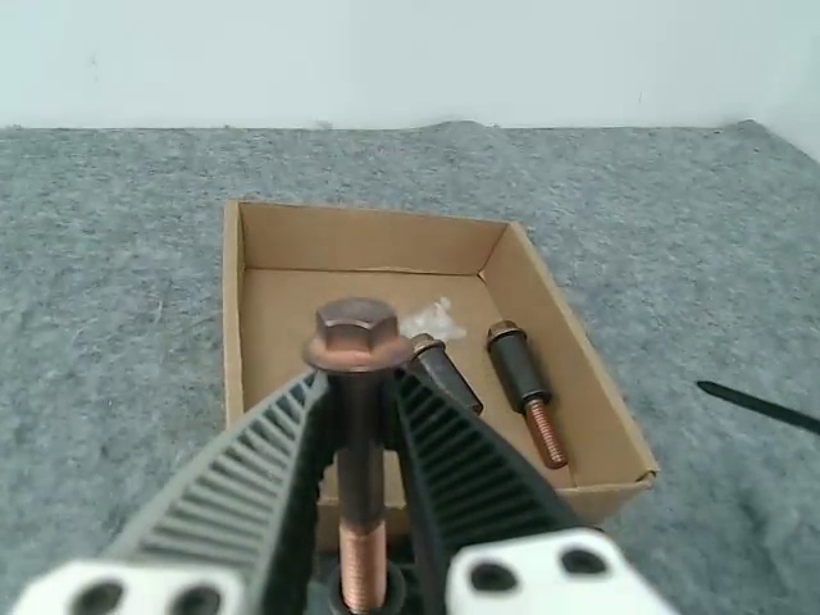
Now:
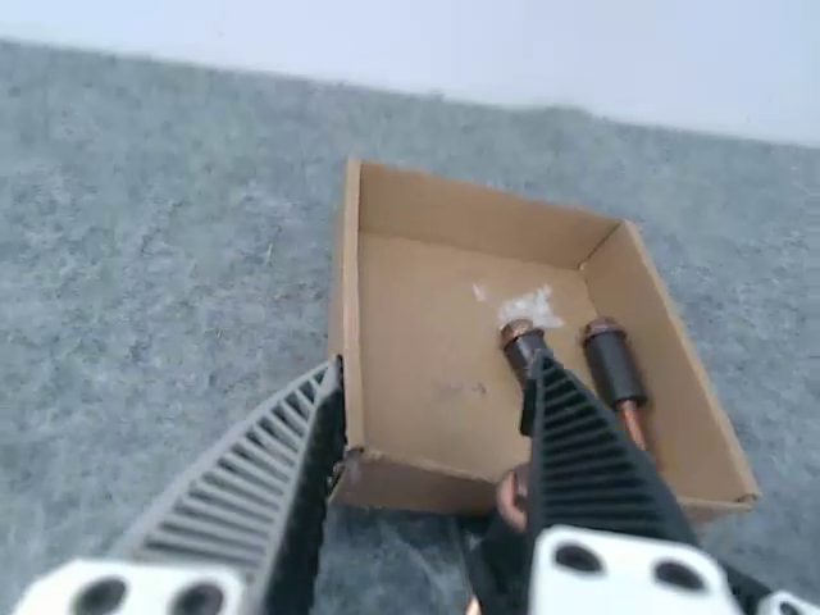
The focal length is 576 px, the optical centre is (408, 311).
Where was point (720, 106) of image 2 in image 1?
[605, 99]
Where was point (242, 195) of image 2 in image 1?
[128, 253]
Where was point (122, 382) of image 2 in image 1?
[6, 469]
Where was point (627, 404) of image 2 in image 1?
[533, 402]
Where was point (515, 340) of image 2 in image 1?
[417, 356]
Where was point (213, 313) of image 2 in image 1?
[103, 380]
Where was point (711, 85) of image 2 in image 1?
[592, 80]
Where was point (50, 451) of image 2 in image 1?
out of view
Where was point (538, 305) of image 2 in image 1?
[438, 318]
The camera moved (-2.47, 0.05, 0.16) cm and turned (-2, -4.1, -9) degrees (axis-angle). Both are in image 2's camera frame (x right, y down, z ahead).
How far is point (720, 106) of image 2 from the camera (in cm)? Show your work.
Match in image 1: (605, 99)
Lens distortion: small
Corrected for the turn = (605, 99) rotated by (2, 4.1, 9) degrees = (689, 108)
Parallax in x = 689 − 720 = -31 px
Pixels from centre = 689 − 408 = 281 px
Depth = (focal length × move right − pixels from centre × move ahead) ÷ parallax = (576 × (-2.47) − 281 × 0.16) ÷ (-31) = (-1422.72 − 44.96) ÷ (-31) = -1467.68 ÷ (-31) = 47.3 cm
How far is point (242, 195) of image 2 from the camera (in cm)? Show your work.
Match in image 1: (128, 253)
Lens distortion: small
Corrected for the turn = (128, 253) rotated by (2, 4.1, 9) degrees = (189, 196)
Parallax in x = 189 − 242 = -53 px
Pixels from centre = 189 − 408 = -219 px
Depth = (focal length × move right − pixels from centre × move ahead) ÷ parallax = (576 × (-2.47) − (-219) × 0.16) ÷ (-53) = (-1422.72 − (-35.04)) ÷ (-53) = -1387.68 ÷ (-53) = 26.2 cm
